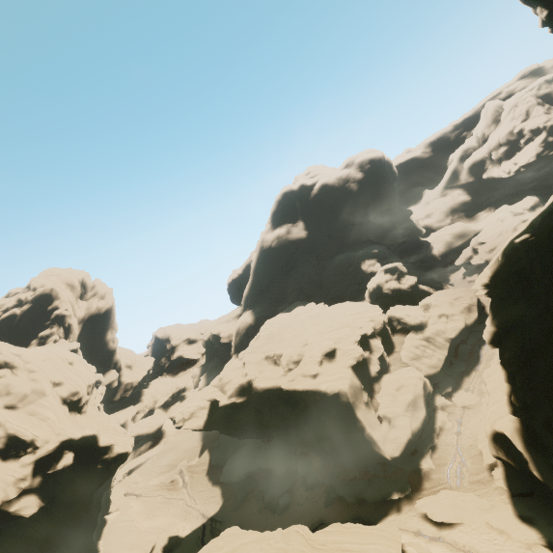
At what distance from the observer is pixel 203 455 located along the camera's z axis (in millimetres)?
63431

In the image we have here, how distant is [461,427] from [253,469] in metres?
30.5

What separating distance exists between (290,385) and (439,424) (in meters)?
17.4

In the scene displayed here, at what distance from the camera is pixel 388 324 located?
160ft

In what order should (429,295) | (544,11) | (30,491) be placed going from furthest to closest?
(429,295) → (30,491) → (544,11)

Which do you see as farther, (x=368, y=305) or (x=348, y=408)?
(x=368, y=305)

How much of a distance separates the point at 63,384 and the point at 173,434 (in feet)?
117

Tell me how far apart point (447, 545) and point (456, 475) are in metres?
6.79

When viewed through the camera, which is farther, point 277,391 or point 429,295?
point 429,295

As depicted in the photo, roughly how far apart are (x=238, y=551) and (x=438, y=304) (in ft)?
134

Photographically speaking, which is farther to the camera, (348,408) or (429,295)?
(429,295)

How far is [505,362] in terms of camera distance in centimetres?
2214

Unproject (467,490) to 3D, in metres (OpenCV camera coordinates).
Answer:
(17.01, 19.09, 28.13)

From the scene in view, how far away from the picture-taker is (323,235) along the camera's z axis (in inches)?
3044

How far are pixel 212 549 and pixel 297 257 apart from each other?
58638 mm

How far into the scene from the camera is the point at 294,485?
42036 mm

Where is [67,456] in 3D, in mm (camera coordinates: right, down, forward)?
(-24903, 21412, 35991)

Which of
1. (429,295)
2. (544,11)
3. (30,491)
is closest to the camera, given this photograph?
(544,11)

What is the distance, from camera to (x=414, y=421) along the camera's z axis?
34.3m

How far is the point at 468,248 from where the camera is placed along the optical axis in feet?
203

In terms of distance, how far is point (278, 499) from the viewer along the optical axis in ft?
138

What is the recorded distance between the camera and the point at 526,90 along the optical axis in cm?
6847

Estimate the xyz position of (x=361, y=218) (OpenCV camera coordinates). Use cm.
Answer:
(2078, -1429, 7651)
